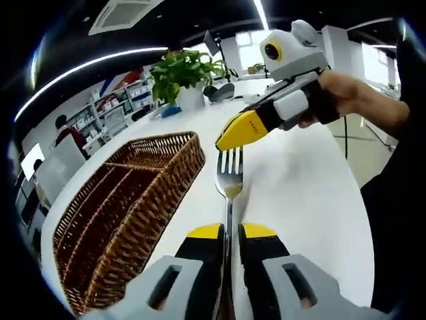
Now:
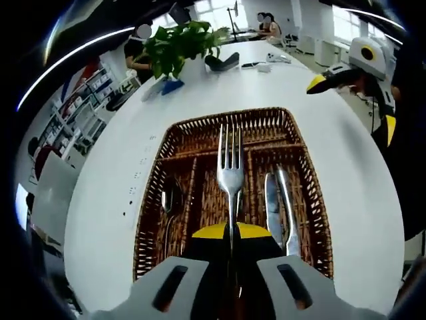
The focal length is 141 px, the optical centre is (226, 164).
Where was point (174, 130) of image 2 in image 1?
[130, 145]
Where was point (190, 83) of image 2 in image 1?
[186, 110]
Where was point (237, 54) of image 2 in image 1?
[231, 85]
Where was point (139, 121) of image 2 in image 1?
[134, 135]
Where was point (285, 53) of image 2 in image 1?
hidden
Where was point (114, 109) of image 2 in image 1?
[136, 120]
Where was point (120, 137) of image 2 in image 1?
[118, 143]
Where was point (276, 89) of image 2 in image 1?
hidden
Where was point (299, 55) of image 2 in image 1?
hidden
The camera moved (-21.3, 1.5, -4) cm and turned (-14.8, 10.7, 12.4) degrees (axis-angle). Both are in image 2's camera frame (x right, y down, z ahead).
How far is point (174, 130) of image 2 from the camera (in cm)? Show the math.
In image 1: (130, 145)
Lens distortion: too large to triangulate
Depth: about 28.2 cm
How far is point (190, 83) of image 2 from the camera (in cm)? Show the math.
In image 1: (186, 110)
Lens distortion: too large to triangulate
Depth: about 54.7 cm
